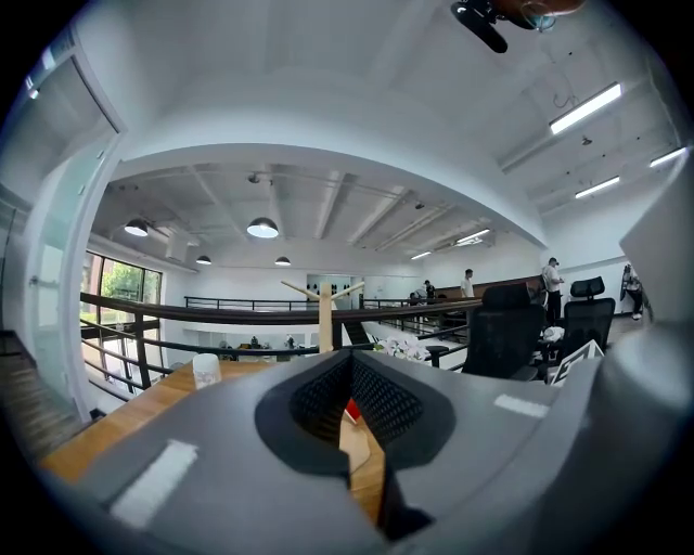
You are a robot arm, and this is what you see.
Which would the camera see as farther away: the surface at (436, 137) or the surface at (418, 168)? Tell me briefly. The surface at (436, 137), I'd say.
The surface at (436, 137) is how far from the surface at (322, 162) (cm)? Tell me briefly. Straight line: 162 cm.
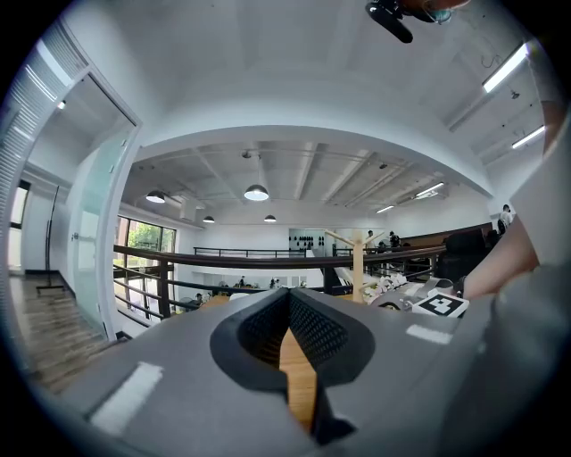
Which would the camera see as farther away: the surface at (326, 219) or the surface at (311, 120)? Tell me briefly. The surface at (326, 219), I'd say.
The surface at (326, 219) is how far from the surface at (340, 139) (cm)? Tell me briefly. Straight line: 561 cm.
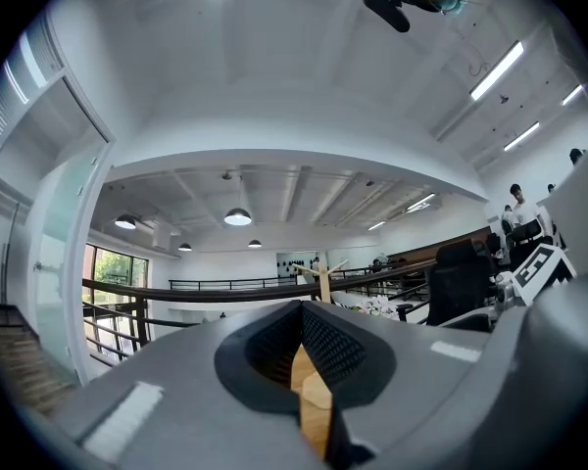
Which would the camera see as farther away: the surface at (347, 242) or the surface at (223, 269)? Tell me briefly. The surface at (347, 242), I'd say.
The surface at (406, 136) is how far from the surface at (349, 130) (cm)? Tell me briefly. Straight line: 125 cm.
